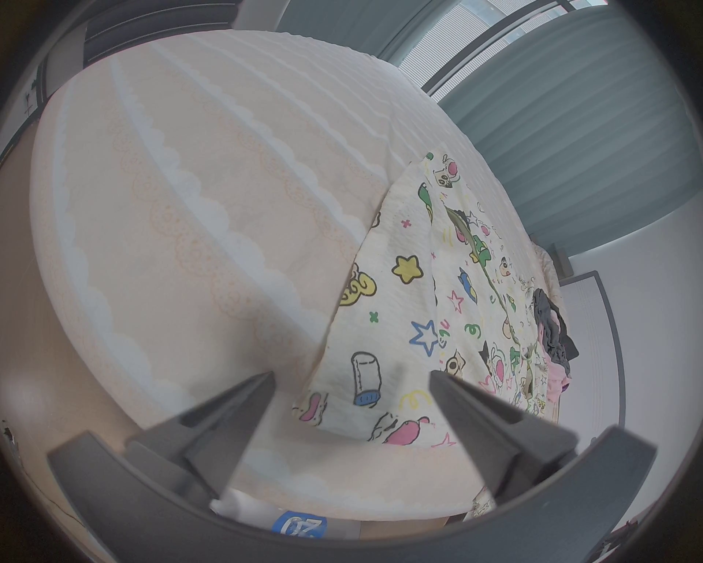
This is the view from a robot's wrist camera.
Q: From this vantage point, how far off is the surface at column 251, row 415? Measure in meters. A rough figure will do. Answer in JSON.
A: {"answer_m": 0.06}
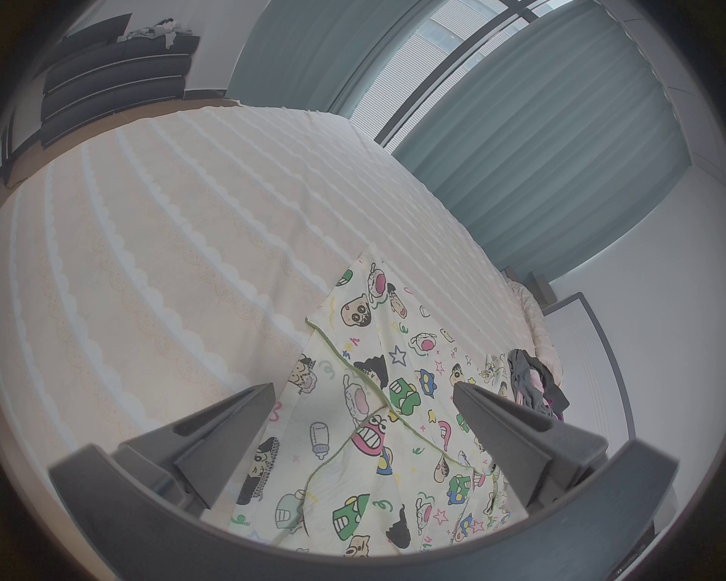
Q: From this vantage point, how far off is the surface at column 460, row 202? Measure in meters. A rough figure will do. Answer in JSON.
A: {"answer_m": 1.24}
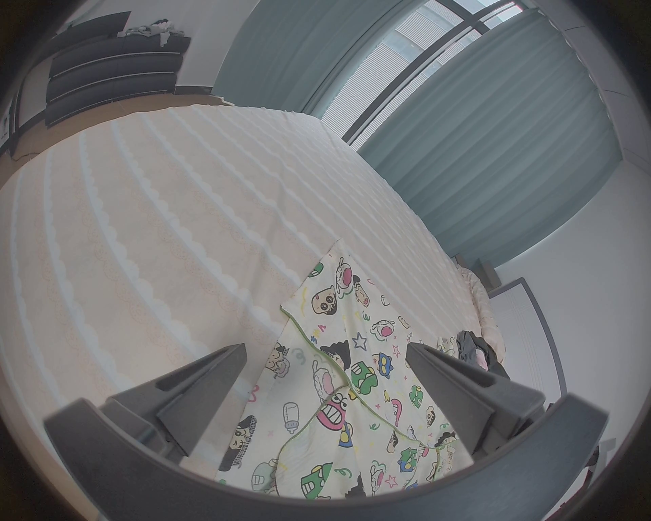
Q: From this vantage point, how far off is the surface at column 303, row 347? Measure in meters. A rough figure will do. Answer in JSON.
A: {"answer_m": 0.20}
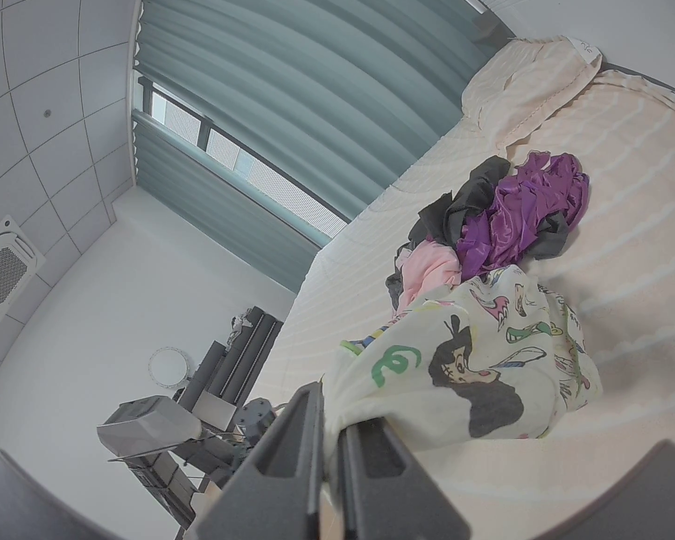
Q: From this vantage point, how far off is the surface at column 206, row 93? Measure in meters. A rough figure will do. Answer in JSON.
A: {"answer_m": 1.49}
